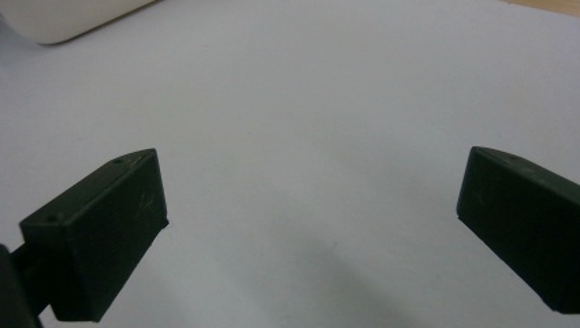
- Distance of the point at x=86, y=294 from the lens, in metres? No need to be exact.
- 0.06 m
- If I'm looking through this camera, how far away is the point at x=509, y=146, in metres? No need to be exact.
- 0.19 m
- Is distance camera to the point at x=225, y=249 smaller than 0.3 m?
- Yes
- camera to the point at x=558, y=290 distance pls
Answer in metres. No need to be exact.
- 0.06 m
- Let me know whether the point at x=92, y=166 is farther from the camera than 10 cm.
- Yes
